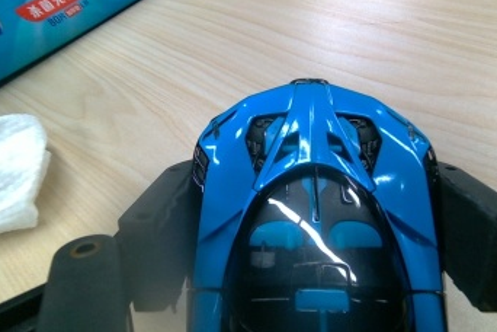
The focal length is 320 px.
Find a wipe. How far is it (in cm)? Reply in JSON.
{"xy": [5, 176], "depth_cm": 15.5}
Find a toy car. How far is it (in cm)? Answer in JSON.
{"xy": [314, 204], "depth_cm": 6.7}
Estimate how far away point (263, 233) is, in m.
0.07
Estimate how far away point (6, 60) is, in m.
0.24
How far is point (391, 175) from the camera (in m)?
0.07
